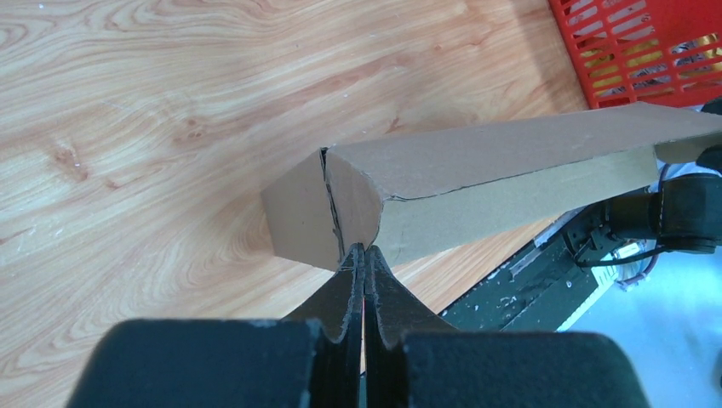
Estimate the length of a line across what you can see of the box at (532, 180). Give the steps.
Real size ≈ 31.9 cm
Edges: (267, 219), (695, 157)
Apparent size = √((695 − 267)² + (219 − 157)²) = 432 px
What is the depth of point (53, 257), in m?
0.267
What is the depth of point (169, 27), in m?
0.305
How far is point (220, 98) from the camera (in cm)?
32.0
